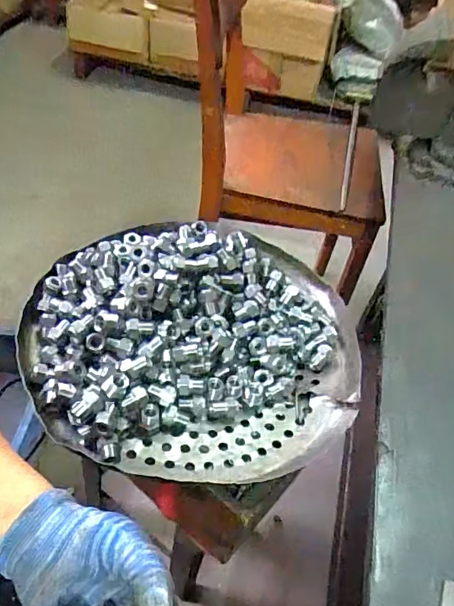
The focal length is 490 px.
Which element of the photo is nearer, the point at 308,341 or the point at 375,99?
the point at 308,341

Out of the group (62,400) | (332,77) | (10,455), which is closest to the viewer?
(10,455)

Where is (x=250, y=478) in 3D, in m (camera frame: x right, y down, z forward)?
(0.023, 0.173, 0.476)

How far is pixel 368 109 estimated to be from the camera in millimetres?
878

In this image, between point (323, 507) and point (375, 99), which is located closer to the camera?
point (375, 99)

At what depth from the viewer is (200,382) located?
20.92 inches

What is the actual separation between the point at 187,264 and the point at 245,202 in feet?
1.735

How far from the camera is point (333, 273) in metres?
1.116

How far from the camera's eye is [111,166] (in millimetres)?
1477

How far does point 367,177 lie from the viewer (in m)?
0.980

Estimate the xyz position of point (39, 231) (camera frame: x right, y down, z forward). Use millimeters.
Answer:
(-607, -228, 1579)

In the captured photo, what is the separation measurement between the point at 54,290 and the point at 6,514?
12.84 inches

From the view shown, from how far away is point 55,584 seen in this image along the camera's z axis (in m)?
0.259

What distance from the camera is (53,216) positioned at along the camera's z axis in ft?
5.192

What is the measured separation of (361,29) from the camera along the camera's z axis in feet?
7.653

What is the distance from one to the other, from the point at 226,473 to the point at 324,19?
7.402 ft

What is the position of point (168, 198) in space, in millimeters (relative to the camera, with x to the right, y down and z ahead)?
(-174, -300, 1464)

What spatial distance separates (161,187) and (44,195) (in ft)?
1.430

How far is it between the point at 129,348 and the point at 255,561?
0.676 metres

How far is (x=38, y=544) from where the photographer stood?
0.892 ft

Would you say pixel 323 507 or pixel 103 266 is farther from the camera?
pixel 323 507

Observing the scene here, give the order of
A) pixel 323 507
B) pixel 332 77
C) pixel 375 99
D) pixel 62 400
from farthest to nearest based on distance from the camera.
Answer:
1. pixel 332 77
2. pixel 323 507
3. pixel 375 99
4. pixel 62 400

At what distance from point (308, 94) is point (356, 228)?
1.552 meters
